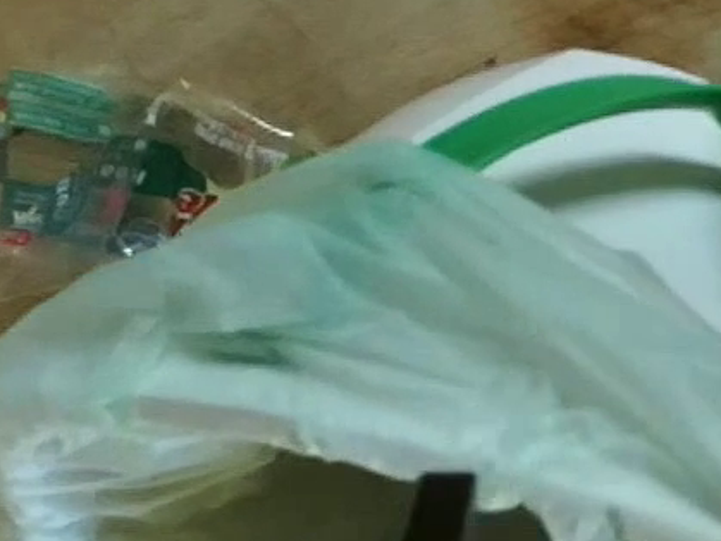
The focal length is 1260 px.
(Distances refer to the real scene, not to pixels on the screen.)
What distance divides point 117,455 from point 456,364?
0.239 feet

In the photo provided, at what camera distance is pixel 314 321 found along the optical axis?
214 mm

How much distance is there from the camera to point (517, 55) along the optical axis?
0.40 metres

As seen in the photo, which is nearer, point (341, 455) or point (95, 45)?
point (341, 455)

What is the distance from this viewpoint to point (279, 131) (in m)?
0.44

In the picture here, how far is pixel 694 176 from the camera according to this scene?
29.5 cm

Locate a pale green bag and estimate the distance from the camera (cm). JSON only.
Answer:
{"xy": [427, 305], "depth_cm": 21.1}

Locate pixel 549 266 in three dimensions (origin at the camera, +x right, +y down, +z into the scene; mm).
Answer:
(31, -1, 208)

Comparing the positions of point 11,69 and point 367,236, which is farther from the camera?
point 11,69

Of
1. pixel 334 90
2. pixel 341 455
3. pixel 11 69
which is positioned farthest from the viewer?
pixel 11 69

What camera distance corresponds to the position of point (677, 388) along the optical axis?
190mm

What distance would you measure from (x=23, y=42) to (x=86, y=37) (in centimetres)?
2.3

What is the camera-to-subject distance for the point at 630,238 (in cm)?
28.4

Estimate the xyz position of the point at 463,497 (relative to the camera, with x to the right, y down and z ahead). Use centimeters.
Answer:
(1.2, 2.6, 14.5)

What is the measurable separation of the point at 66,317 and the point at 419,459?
0.247 feet

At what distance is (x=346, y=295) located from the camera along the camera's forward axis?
214mm

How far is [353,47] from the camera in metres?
0.42

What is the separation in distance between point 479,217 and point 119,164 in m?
0.26
